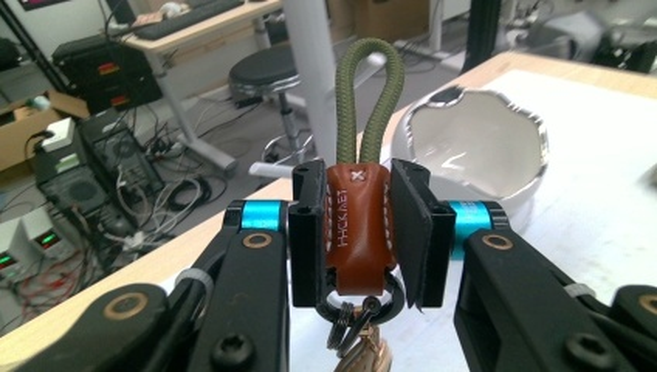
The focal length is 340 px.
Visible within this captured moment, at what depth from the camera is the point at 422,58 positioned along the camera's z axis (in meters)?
2.206

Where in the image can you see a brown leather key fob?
[357, 225]

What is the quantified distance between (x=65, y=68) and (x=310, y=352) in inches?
95.69

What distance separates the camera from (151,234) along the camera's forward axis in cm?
130.4

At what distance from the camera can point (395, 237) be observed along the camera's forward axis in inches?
3.94

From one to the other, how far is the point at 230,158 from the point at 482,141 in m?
1.343

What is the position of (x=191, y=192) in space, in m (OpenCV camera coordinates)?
(-0.593, 0.034, 1.466)

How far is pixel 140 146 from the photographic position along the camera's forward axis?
4.487 feet

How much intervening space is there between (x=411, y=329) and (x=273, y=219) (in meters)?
0.214

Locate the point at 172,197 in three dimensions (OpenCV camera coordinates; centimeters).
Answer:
(-66.9, 5.4, 145.3)

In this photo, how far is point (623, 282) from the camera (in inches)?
10.26

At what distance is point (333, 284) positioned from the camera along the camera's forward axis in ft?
0.328

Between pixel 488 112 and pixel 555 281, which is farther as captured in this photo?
pixel 488 112

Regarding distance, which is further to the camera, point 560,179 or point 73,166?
point 73,166

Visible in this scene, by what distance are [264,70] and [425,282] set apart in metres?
1.038

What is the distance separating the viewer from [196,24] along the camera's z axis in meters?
1.241

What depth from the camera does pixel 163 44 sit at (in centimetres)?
113.7
